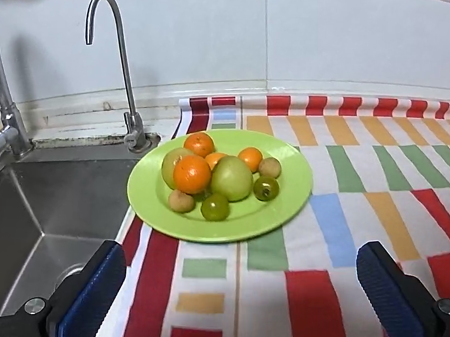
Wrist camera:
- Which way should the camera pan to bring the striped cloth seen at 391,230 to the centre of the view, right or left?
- right
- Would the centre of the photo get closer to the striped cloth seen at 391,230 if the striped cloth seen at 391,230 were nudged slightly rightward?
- no
